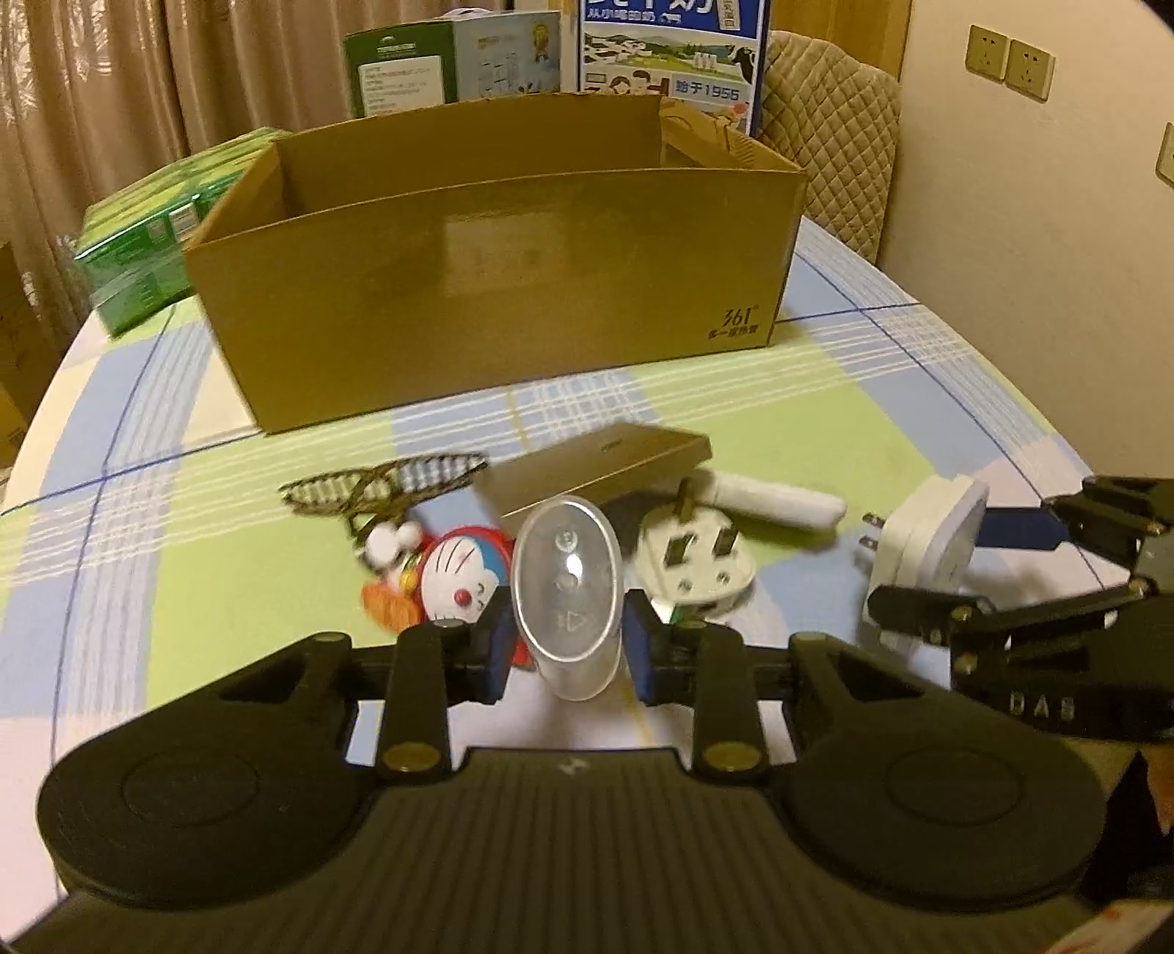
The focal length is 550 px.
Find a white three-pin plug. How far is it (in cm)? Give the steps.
Pixel: (694, 562)
Endpoints: (645, 515), (732, 607)
Span in pixels = sqrt((732 - 645)**2 + (607 - 515)**2) = 127 px
Actual span ~ 5.4 cm
Depth = focal length * actual span / span in pixels = 550 * 5.4 / 127 = 23.4 cm
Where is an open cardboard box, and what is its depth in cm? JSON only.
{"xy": [500, 294], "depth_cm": 27.0}
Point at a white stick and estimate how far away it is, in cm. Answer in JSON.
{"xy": [778, 503], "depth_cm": 22.4}
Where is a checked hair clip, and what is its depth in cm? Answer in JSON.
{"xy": [382, 485], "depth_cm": 25.7}
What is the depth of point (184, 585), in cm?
22.4
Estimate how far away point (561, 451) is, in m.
0.23
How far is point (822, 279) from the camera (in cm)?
42.4
